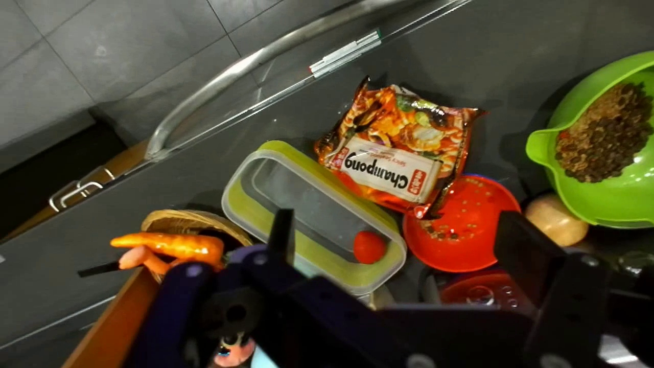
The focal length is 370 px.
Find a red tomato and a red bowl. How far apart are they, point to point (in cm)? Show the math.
Red tomato: at (369, 247), depth: about 50.5 cm
Red bowl: at (473, 229), depth: about 49.3 cm
Difference across the image: about 13.8 cm
Depth difference = 50.5 - 49.3 = 1.2 cm
Straight-line distance = sqrt(difference across the image^2 + depth difference^2) = sqrt(13.8^2 + 1.2^2) = 13.9 cm
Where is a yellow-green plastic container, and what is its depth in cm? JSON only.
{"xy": [312, 204], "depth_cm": 52.8}
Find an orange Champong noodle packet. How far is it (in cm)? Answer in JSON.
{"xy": [398, 147], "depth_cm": 41.0}
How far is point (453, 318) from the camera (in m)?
0.093
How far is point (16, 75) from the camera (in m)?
1.383
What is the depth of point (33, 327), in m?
0.721
